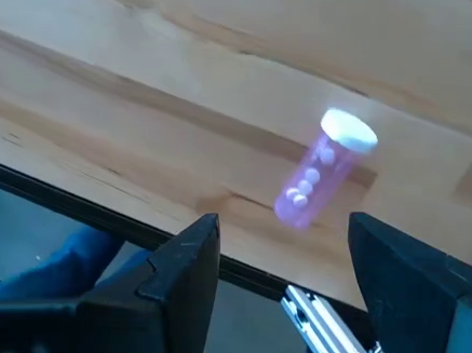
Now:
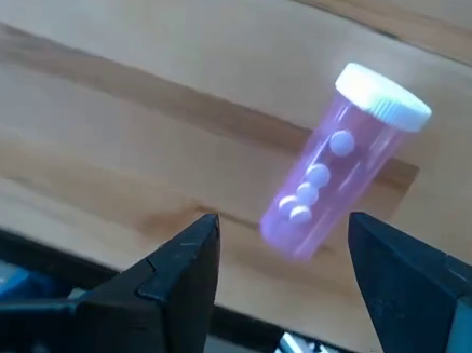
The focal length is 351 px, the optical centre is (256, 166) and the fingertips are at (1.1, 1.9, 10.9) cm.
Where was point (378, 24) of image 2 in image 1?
[353, 86]
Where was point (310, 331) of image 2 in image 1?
[307, 284]
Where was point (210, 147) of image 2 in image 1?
[241, 155]
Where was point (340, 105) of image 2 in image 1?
[324, 134]
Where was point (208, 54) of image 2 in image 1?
[245, 98]
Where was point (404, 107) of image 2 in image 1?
[357, 140]
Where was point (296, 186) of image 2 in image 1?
[297, 182]
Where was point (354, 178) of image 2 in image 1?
[334, 178]
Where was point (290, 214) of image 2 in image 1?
[293, 200]
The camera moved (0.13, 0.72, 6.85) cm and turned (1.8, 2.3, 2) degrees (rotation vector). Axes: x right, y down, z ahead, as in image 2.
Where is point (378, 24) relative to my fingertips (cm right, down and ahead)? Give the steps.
Match in image 1: (353, 86)
Lens distortion: small
With the camera's turn undone = (353, 86) rotated by (-1.8, -2.3, -2) degrees = (335, 95)
Parallax in y = 95 − 24 = 71 px
Pixels from centre = 95 − 166 = -71 px
Depth = (focal length × move down − pixels from centre × move ahead) / parallax = (351 × 0.72 − (-71) × 6.85) / 71 = (252.72 − (-486.35)) / 71 = 739.07 / 71 = 10.4 cm
Right of the camera = (x − centre x) × depth / focal length = (378 − 256) × 10.4 / 351 = 3.6 cm
Down from the camera = (y − centre y) × depth / focal length = (24 − 166) × 10.4 / 351 = -4.2 cm
From the fingertips = (right, down, depth) − fingertips = (3.6, -4.2, 10.4) − (1.1, 1.9, 10.9) = (2.5, -6.1, -0.5) cm
Between the fingers? no
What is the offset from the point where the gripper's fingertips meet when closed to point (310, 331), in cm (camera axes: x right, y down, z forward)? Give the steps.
Match in image 1: (307, 284)
Lens distortion: small
With the camera's turn undone = (307, 284) rotated by (-1.8, -2.3, -2) degrees = (297, 294)
Parallax in y = 294 − 331 = -37 px
Pixels from centre = 294 − 166 = 128 px
Depth = (focal length × move down − pixels from centre × move ahead) / parallax = (351 × 0.72 − 128 × 6.85) / (-37) = (252.72 − 876.8) / (-37) = -624.08 / (-37) = 16.9 cm
Right of the camera = (x − centre x) × depth / focal length = (310 − 256) × 16.9 / 351 = 2.6 cm
Down from the camera = (y − centre y) × depth / focal length = (331 − 166) × 16.9 / 351 = 7.9 cm
From the fingertips = (right, down, depth) − fingertips = (2.6, 7.9, 16.9) − (1.1, 1.9, 10.9) = (1.5, 6.0, 6.0) cm
Between the fingers? no
